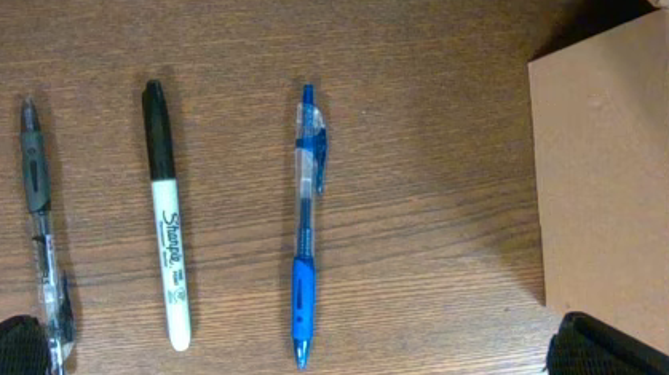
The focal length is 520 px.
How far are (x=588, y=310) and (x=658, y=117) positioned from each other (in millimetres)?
100

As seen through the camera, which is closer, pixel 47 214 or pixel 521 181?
pixel 47 214

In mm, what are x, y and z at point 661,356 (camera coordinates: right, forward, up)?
(47, 78, -24)

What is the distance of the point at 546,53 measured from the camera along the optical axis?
282 millimetres

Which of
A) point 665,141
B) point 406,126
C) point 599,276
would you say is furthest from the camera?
point 406,126

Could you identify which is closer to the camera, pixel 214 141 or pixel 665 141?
pixel 665 141

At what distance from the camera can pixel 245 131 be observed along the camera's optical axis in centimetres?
26.7

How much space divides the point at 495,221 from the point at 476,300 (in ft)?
0.143

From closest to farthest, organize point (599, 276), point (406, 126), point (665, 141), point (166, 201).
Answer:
point (665, 141), point (599, 276), point (166, 201), point (406, 126)

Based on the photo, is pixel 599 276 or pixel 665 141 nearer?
pixel 665 141

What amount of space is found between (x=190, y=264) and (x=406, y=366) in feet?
0.410

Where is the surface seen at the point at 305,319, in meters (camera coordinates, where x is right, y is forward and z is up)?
(-0.015, 0.264, -0.066)

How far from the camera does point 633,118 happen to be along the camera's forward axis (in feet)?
0.652

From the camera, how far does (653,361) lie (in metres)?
0.076

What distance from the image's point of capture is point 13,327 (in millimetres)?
85

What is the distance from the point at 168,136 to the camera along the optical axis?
25.5 cm

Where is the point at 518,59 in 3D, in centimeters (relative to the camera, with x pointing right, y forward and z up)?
(9.8, 28.0, 6.9)

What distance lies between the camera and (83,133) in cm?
25.9

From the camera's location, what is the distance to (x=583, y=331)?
89mm

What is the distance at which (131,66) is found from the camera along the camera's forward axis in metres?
0.260

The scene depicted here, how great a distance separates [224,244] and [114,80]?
10.2 cm

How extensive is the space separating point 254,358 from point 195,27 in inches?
6.87

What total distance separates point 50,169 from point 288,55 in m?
0.136
